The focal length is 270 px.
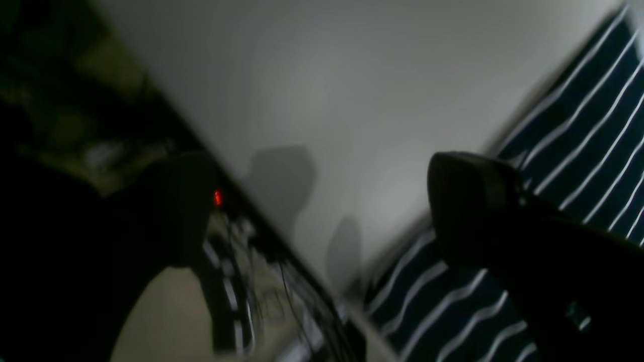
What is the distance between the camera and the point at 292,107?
18.7 cm

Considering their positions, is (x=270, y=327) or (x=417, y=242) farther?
(x=270, y=327)

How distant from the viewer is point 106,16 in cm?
16.5

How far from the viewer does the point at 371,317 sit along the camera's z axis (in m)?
0.19

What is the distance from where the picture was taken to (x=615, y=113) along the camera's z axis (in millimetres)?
239

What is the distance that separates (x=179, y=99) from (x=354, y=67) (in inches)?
4.68

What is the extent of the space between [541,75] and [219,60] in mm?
252

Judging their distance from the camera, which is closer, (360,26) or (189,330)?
(360,26)

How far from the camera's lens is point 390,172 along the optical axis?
19.8 cm

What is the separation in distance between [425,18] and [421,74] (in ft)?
0.14

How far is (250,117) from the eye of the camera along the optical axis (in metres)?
0.18

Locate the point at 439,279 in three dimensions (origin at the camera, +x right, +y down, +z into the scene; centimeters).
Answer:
(8.3, 7.0, 20.1)

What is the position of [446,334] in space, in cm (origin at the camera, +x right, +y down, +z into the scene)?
(8.9, 11.2, 20.3)

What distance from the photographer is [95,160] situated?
2.564 feet

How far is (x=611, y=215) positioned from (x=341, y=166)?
9.68 inches

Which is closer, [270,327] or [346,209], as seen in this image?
[346,209]

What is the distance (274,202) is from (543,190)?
21.6cm

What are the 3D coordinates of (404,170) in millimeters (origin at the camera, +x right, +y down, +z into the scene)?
(56, -10, 200)

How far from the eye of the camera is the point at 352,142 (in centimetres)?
19.4

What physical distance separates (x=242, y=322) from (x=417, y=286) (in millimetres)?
888

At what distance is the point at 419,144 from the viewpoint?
203 millimetres
